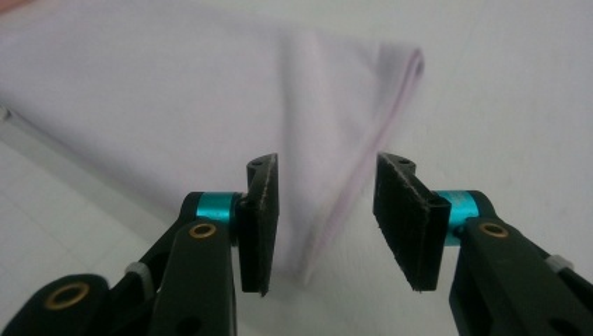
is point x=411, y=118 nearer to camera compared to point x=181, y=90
Yes
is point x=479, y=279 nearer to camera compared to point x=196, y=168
Yes
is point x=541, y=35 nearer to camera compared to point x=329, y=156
No
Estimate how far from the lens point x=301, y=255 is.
5.9 inches
